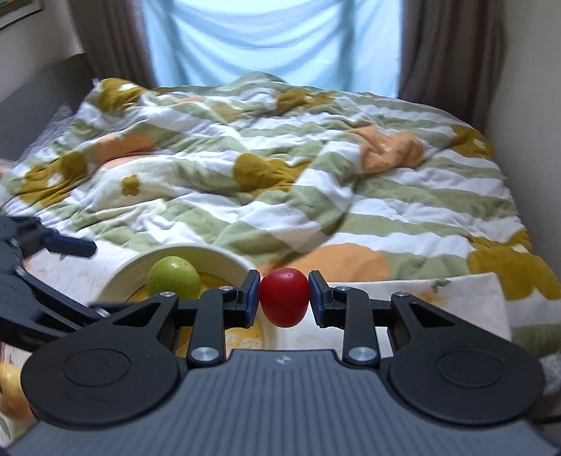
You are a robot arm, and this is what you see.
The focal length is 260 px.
depth of the green fruit near <174, 278> ... 207 millimeters
the bowl near <214, 253> distance from viewpoint ... 245 millimeters
the small red tomato near <284, 298> z distance from camera ... 124 millimeters
the point at <153, 38> depth value ... 1029 millimeters
farther of the point at <365, 107> and the point at <123, 152> ... the point at <365, 107>
